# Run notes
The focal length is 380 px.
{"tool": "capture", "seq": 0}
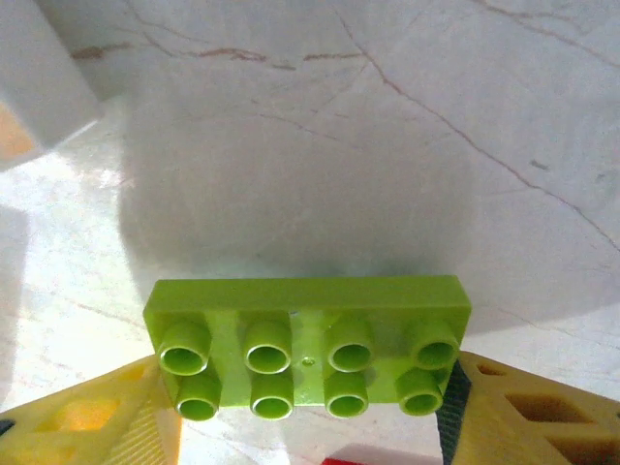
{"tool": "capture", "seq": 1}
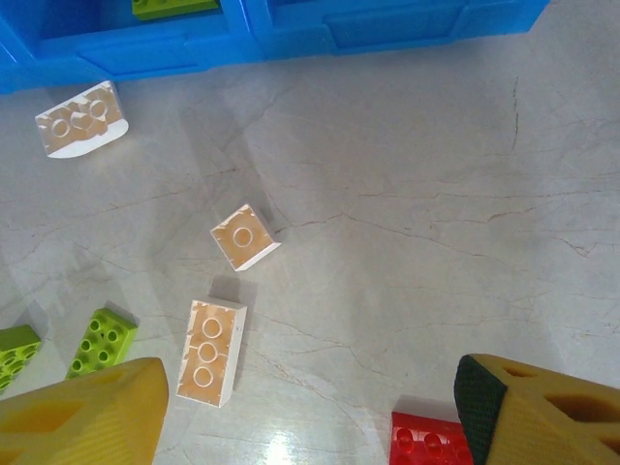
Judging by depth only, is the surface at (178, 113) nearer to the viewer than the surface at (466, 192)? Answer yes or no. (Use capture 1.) no
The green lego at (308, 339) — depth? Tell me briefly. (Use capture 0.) About 7.6 centimeters from the camera.
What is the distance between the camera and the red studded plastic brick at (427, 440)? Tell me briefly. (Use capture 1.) 22.0 centimeters from the camera.
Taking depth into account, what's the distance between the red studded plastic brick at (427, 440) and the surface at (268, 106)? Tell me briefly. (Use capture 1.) Around 23.5 centimeters.
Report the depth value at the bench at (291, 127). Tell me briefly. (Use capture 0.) Estimated at 7.1 centimeters.
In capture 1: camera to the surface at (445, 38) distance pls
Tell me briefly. Around 21.7 centimeters.
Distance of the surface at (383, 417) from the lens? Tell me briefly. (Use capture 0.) 12.2 centimeters.
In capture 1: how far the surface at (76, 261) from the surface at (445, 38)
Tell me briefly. About 29.6 centimeters.
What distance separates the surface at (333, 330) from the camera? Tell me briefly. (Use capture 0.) That's 7.3 centimeters.
